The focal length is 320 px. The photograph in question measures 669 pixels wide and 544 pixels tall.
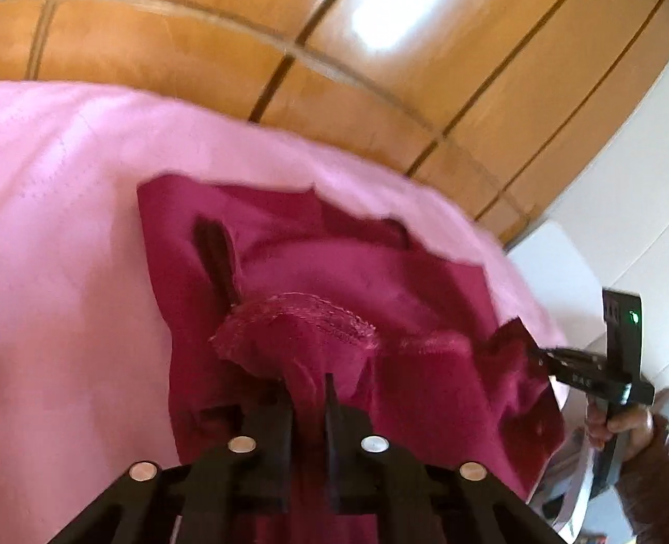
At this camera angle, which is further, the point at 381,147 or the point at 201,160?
the point at 381,147

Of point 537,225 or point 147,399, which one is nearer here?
point 147,399

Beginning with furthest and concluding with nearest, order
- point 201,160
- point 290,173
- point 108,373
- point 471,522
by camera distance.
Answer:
point 290,173 > point 201,160 > point 108,373 > point 471,522

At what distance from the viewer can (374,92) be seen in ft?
1.73

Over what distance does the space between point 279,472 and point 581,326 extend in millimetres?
1299

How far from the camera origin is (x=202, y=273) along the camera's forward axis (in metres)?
0.18

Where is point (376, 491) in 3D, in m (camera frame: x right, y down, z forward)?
(0.011, 0.051, 0.063)

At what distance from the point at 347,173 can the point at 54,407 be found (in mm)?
471

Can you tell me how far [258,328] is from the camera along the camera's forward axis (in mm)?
130

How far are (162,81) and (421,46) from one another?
17.42 inches

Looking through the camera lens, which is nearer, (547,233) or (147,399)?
(147,399)

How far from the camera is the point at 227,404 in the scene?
0.414ft

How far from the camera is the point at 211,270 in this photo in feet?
0.59

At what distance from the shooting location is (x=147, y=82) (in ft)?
1.17

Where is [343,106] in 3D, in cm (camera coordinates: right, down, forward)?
(2.1, -30.4, 53.4)

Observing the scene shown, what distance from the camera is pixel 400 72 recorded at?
0.51 metres

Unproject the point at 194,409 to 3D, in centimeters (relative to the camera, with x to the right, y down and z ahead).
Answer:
(-6.4, 6.2, 12.6)

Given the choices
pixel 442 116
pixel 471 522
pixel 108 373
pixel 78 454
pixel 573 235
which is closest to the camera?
pixel 471 522

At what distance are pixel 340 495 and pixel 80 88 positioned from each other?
0.46 metres

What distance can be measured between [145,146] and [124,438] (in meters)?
0.26

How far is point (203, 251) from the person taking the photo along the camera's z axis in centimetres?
18.7

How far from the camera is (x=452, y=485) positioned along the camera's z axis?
6.3cm

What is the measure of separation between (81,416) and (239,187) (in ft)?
0.72
